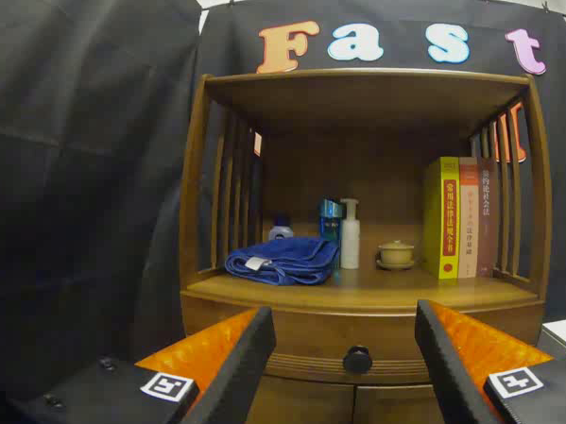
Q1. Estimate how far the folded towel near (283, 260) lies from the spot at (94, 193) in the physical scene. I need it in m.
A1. I get 0.662 m.

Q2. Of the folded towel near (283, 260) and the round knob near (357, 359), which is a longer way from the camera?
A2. I think the folded towel.

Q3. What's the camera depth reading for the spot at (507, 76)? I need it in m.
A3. 0.366 m.

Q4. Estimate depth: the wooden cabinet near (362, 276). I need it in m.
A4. Roughly 0.643 m from the viewpoint.

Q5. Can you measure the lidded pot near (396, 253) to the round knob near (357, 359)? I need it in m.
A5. Approximately 0.384 m.

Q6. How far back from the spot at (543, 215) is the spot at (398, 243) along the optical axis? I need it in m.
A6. It's 0.355 m farther away.

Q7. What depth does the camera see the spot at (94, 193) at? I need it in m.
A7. It's roughly 0.827 m from the lens.

